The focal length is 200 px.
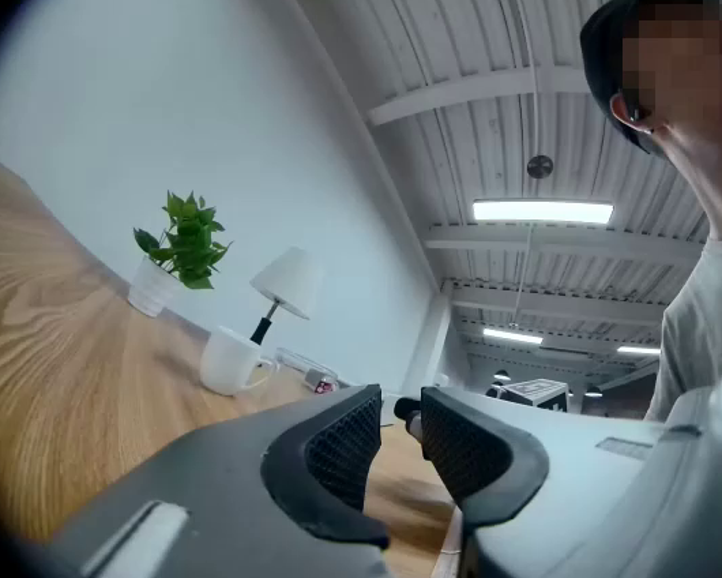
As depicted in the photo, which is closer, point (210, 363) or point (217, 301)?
point (210, 363)

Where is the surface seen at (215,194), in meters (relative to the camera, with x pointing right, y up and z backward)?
(-0.682, 0.420, -0.815)

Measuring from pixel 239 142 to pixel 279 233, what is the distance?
0.525 m

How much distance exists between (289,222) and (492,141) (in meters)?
1.640

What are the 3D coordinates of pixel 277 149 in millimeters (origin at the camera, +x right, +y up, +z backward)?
(-496, 773, -997)

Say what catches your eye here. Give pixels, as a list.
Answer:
- white mug (233,361)

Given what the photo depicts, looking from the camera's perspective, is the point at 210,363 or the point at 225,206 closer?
the point at 210,363

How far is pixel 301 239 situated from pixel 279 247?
15.2 centimetres

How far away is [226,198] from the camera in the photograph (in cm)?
86.0

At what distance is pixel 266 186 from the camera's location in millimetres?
996

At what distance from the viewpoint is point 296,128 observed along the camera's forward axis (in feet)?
3.511

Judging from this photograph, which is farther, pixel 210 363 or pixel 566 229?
pixel 566 229

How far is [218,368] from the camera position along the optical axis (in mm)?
268

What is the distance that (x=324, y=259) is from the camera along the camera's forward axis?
1347 millimetres

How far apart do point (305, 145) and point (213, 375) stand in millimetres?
1368

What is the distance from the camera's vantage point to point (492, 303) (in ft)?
8.659

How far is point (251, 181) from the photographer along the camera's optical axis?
36.78 inches

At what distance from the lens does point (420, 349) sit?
261.8cm
